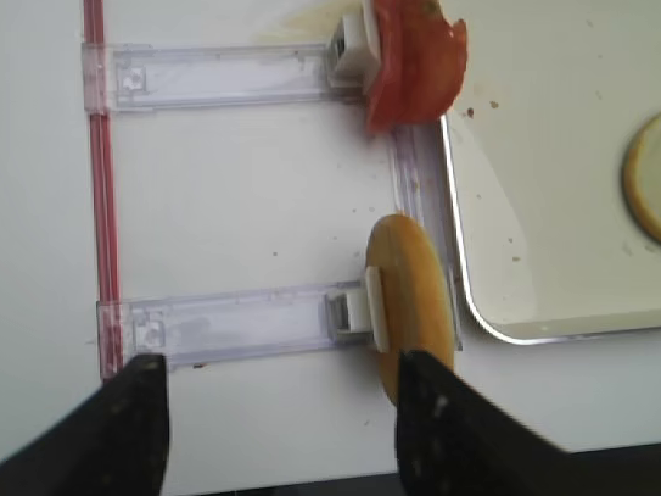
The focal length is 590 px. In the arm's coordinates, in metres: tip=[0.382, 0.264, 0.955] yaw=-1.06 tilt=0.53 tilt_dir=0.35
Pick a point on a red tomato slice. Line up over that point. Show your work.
Red tomato slice: pixel (418, 84)
Going straight down, the gripper lands at: (244, 365)
Error right in the image ≈ 0.082 m
Error up in the image ≈ 0.135 m
Image right, in the arm's axes = (cos(yaw), sin(yaw)) = (cos(-1.06), sin(-1.06)) = (0.489, -0.872)
Image up, in the arm's axes = (-sin(yaw), cos(yaw)) = (0.872, 0.489)
Move = error right × image right + error up × image up = 0.082 × (0.489, -0.872) + 0.135 × (0.872, 0.489) = (0.158, -0.005) m
Goal = tip + move = (0.382, 0.264) + (0.158, -0.005) = (0.540, 0.259) m
Distance to move = √(0.158² + (-0.005)²) = 0.158 m
Lined up already (within 0.02 m)? 0.158 ≥ 0.02, so no
